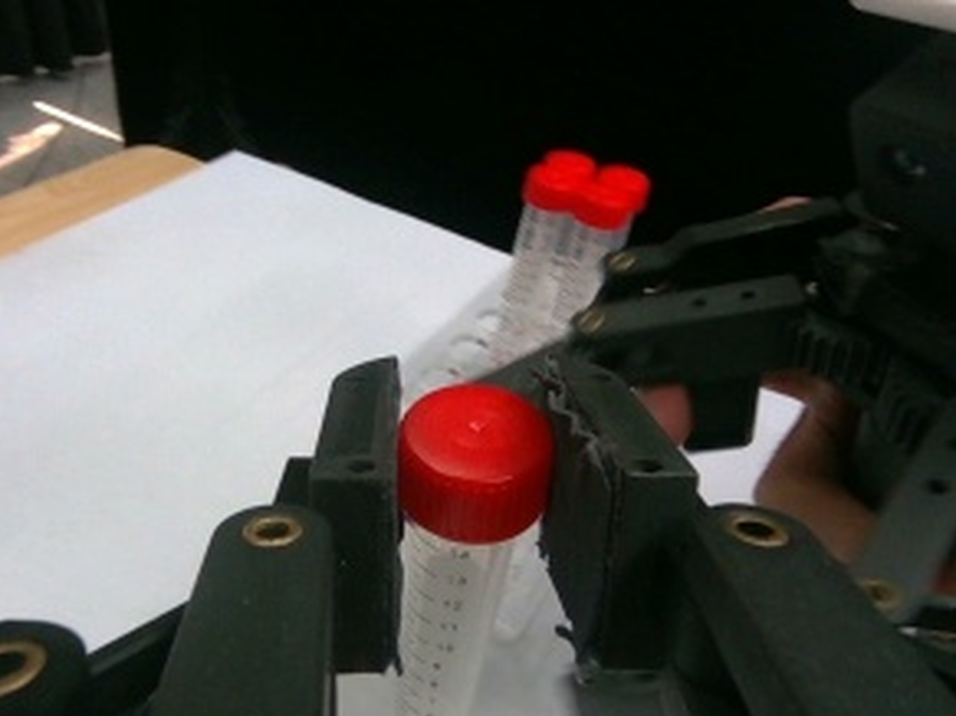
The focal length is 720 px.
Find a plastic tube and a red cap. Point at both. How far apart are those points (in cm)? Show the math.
Plastic tube: at (448, 546), depth ≈ 9.4 cm
Red cap: at (464, 484), depth ≈ 8.3 cm
Difference across the image ≈ 1.0 cm
Depth difference = 9.4 − 8.3 = 1.1 cm
Total distance = √(difference across the image² + depth difference²) = √(1.0² + 1.1²) = 1.5 cm
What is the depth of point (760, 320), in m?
0.154
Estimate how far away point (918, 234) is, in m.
0.149
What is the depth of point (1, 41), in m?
2.032
